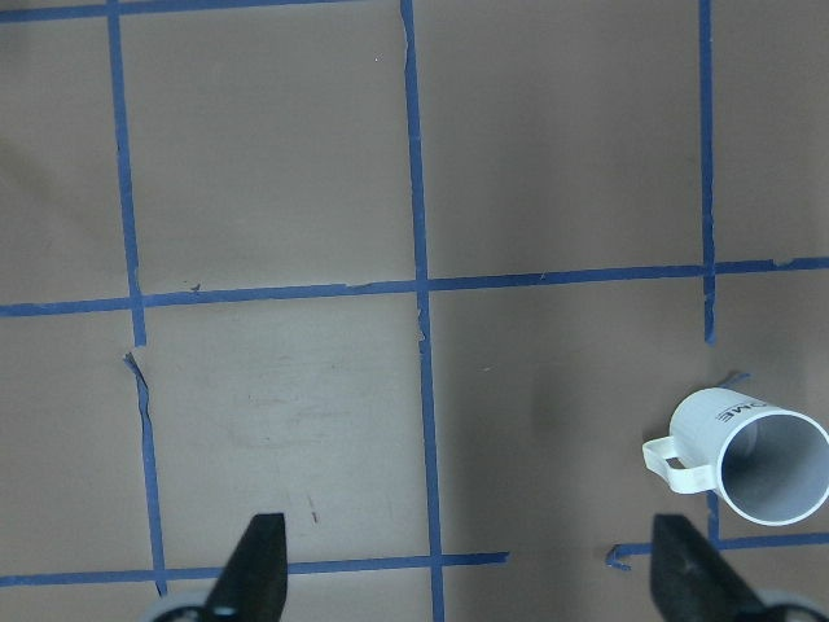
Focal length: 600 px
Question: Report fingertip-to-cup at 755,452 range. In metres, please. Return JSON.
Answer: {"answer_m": 0.437}

